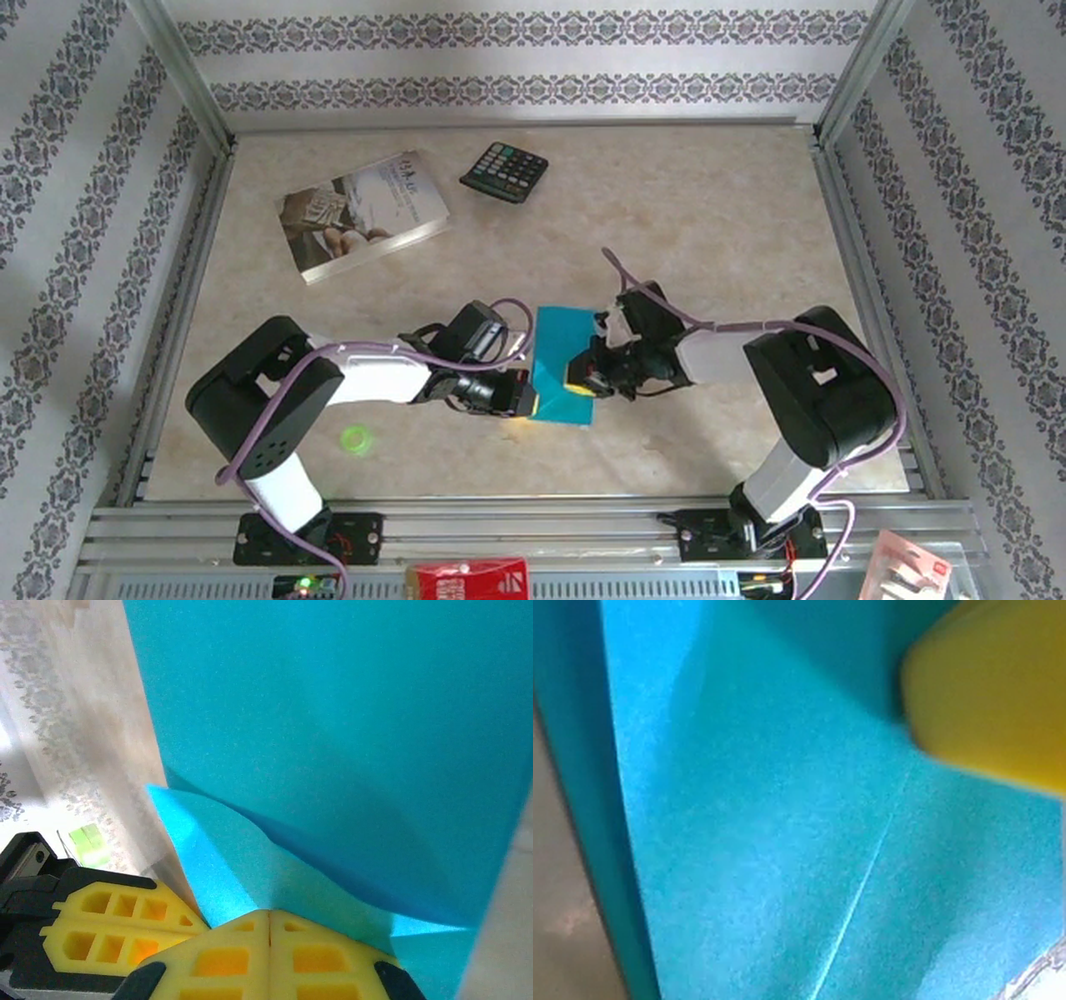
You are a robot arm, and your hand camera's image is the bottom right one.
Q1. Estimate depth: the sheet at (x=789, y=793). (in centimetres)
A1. 8.8 cm

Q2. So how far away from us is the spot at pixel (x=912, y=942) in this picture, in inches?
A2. 4.5 in

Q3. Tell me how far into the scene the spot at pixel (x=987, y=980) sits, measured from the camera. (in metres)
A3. 0.134 m

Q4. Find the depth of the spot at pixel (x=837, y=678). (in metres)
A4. 0.092 m

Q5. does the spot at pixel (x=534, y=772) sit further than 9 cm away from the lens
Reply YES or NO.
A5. NO

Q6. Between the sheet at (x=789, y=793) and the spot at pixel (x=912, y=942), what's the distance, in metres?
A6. 0.040 m

